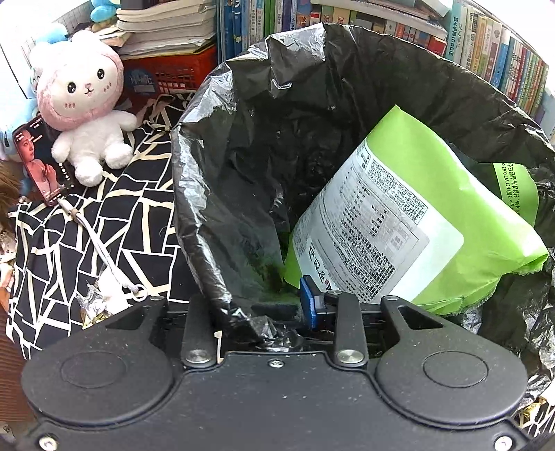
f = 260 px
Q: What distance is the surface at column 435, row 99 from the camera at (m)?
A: 0.197 metres
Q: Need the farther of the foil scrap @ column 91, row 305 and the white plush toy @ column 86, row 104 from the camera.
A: the white plush toy
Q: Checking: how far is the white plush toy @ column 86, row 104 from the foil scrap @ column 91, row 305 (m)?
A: 0.302 metres
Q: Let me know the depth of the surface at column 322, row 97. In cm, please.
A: 22.0 centimetres
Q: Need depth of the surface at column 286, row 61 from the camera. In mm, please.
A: 170 millimetres
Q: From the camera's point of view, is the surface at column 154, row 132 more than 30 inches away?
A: no
